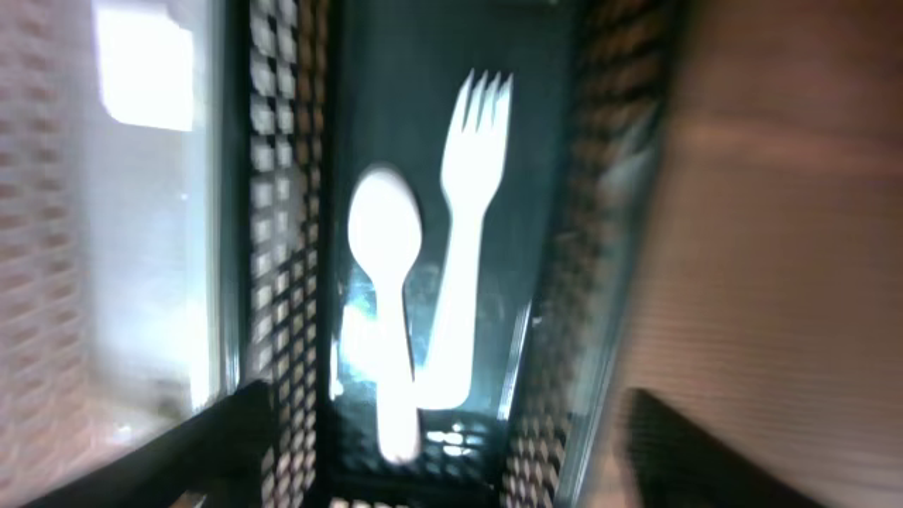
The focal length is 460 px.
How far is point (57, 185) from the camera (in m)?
0.228
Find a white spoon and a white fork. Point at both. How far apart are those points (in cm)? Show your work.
White spoon: pixel (384, 216), depth ≈ 21.4 cm
White fork: pixel (477, 131), depth ≈ 20.5 cm
Gap in the image plane ≈ 5.7 cm
Depth gap = 21.4 - 20.5 = 0.9 cm
Straight-line distance = √(gap in the image plane² + depth gap²) = √(5.7² + 0.9²) = 5.8 cm
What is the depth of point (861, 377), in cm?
23.6
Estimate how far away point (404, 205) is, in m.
0.213
